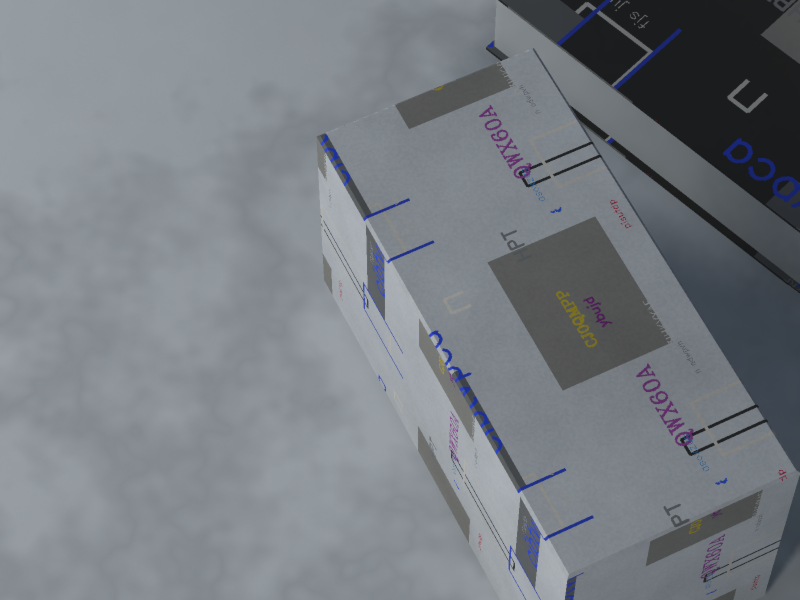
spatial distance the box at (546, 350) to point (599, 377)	1.5 cm.
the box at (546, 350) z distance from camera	64.2 cm.
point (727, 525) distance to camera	63.4 cm.
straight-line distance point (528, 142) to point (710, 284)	9.1 cm.
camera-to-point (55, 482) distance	70.7 cm.
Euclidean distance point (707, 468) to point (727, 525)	1.7 cm.
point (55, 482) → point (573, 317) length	15.3 cm.
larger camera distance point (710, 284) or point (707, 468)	Point (710, 284).
